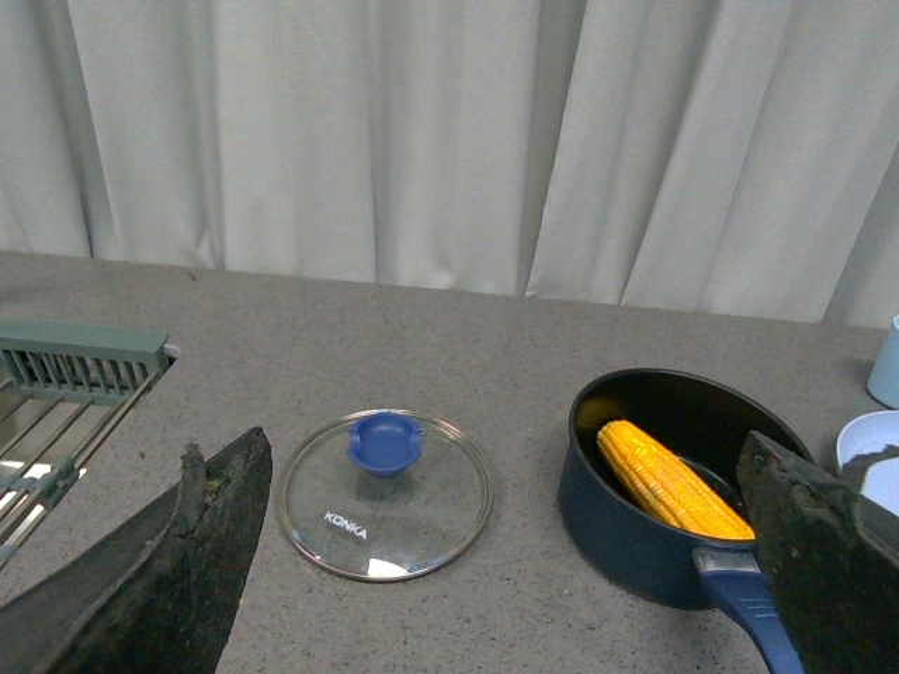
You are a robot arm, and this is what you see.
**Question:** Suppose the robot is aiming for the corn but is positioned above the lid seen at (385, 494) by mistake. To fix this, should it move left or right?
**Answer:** right

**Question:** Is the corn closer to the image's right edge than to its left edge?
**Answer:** yes

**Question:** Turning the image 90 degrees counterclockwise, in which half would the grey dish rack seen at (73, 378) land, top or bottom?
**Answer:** bottom

